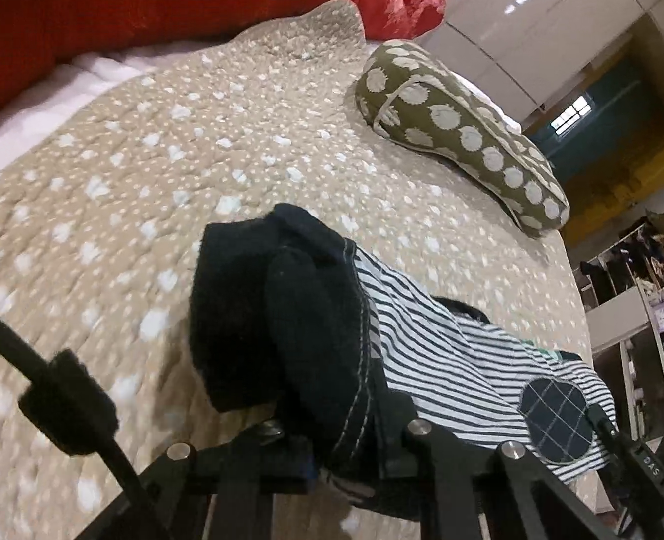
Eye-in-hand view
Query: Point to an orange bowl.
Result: I can't spot any orange bowl.
